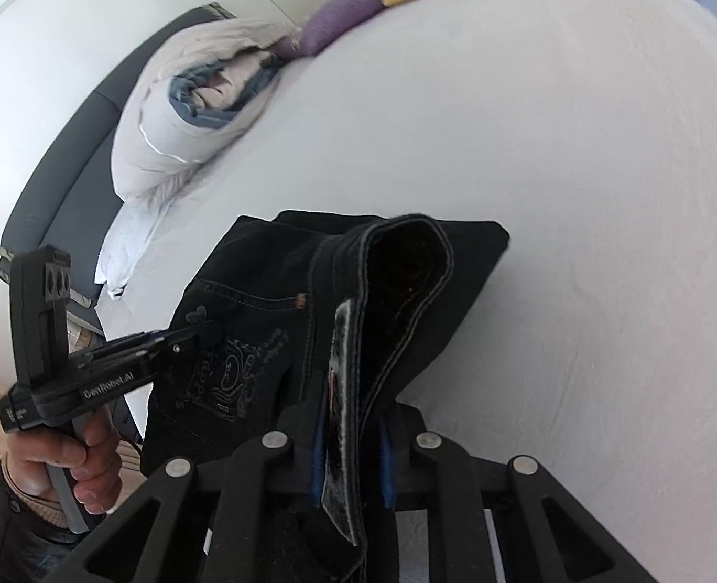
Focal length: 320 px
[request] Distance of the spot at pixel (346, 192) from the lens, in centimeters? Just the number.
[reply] 33.8
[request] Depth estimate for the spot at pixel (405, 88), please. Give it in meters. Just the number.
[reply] 0.379
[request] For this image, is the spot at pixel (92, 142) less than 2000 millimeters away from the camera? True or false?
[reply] True
